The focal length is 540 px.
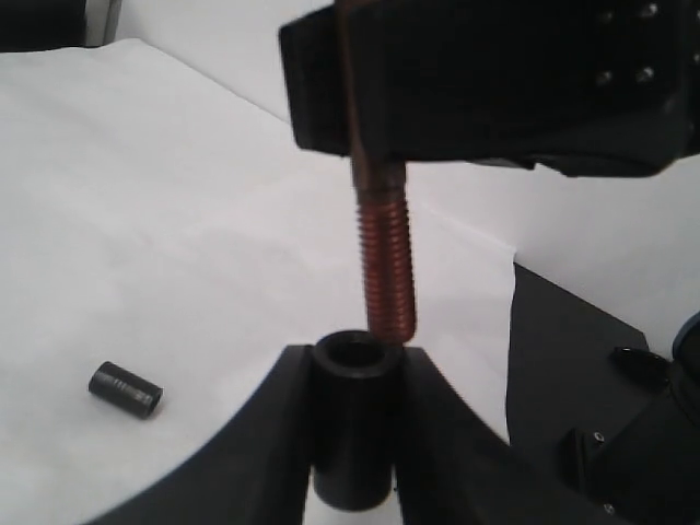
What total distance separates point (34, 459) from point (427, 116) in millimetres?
245

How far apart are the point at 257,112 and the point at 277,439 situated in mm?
650

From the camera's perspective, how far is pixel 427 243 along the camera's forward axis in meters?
0.583

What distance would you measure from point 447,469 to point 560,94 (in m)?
0.059

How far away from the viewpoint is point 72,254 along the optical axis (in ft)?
1.158

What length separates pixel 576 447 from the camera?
0.397 metres

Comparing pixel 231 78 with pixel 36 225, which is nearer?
pixel 36 225

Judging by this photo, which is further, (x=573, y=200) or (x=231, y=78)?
(x=231, y=78)

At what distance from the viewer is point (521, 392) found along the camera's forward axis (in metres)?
0.434

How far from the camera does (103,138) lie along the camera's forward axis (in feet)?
1.592

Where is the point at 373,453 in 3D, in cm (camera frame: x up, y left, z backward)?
(-4.2, -0.4, -10.6)

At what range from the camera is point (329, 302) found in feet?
1.388

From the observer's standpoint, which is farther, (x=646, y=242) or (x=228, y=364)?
(x=646, y=242)

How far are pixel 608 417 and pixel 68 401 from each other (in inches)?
16.05

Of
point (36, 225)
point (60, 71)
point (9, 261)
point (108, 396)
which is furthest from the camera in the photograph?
point (60, 71)

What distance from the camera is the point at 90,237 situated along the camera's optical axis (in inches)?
14.69

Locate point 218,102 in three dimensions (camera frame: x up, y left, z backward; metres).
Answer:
(0.168, 0.163, -0.666)

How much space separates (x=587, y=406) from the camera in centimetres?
45.7

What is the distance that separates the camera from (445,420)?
0.085m

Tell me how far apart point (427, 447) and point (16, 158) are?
1.421 feet

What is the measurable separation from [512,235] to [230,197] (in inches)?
13.56

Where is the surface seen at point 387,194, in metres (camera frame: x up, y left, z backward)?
(0.008, -0.006, -0.093)

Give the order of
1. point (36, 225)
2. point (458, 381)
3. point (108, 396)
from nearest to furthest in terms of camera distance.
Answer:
1. point (108, 396)
2. point (36, 225)
3. point (458, 381)
